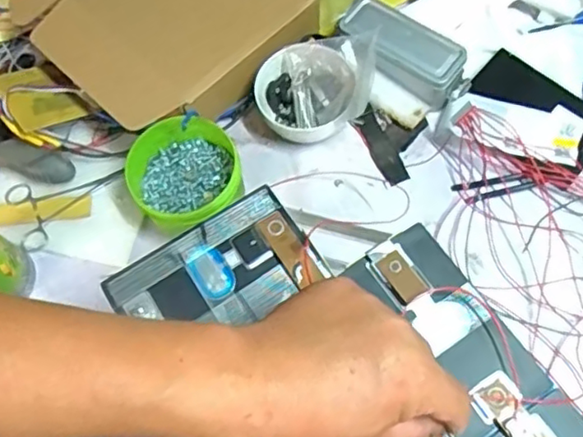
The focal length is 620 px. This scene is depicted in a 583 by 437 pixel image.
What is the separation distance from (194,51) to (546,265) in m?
0.444

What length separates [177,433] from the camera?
12.14 inches

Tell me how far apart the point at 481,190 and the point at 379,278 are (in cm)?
28.5

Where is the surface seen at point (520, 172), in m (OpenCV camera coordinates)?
(0.252, -0.050, 0.683)

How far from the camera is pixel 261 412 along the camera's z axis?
0.316m

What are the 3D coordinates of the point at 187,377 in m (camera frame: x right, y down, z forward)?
(-0.051, 0.079, 0.309)

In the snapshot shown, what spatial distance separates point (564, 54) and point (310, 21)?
306 millimetres

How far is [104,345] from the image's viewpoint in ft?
1.004

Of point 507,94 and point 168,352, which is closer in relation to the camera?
point 168,352

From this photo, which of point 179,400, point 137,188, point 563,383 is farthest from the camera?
point 137,188

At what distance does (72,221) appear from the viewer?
72.5 centimetres

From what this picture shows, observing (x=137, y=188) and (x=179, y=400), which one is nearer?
(x=179, y=400)

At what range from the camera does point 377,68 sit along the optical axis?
69.1 cm

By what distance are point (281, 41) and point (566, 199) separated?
362 millimetres

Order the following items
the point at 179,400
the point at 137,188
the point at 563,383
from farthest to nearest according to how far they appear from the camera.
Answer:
the point at 137,188
the point at 563,383
the point at 179,400

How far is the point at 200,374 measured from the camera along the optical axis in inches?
12.30

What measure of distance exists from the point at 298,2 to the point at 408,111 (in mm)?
181

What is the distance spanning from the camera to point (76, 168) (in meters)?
0.735

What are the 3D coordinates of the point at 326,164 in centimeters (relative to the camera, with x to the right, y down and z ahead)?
(4.1, -6.3, 72.8)

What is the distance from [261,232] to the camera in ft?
1.548

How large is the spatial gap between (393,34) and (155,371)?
49.7cm

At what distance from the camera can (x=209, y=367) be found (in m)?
0.315

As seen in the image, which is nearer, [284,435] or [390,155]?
[284,435]
